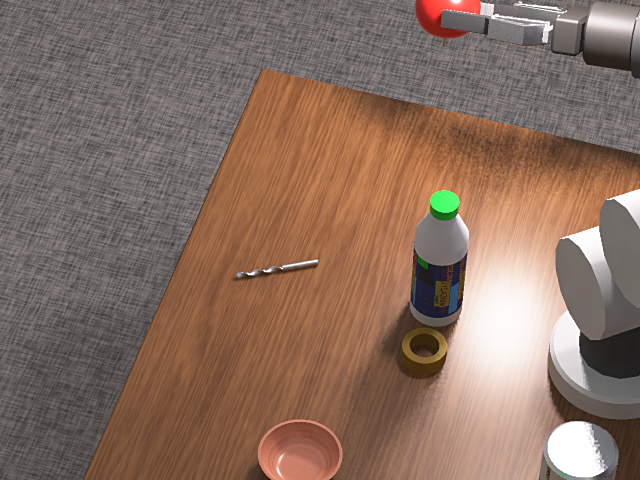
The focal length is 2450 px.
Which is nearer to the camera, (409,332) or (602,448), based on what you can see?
(602,448)

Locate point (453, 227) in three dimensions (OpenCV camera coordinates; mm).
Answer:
(138, -13, 2533)

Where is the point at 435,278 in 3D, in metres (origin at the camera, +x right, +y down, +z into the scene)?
(0.121, 0.040, 2.573)

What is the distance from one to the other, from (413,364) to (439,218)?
169mm

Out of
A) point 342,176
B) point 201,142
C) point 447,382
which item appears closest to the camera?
point 447,382

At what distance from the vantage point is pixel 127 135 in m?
3.64

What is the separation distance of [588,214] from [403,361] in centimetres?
30.0

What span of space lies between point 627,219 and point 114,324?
1257 millimetres

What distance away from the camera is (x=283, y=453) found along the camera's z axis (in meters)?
2.52

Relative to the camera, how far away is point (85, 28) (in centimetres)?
377.8

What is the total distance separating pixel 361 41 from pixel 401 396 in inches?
50.57

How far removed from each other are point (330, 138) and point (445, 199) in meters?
0.32

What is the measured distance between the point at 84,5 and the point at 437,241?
1.41m

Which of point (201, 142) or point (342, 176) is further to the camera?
point (201, 142)

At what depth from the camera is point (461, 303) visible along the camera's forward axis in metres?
2.63

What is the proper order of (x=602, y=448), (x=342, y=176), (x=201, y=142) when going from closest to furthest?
(x=602, y=448) → (x=342, y=176) → (x=201, y=142)

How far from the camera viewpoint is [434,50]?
3760 millimetres

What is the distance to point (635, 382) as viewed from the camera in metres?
2.55

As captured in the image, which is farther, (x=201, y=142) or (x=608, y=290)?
(x=201, y=142)

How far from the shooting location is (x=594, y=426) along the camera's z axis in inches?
95.22

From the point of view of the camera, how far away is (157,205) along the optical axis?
3549 mm

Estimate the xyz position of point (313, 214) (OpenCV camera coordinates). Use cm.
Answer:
(-0.7, -2.9, 273.5)

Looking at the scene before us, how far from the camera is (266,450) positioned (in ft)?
8.23
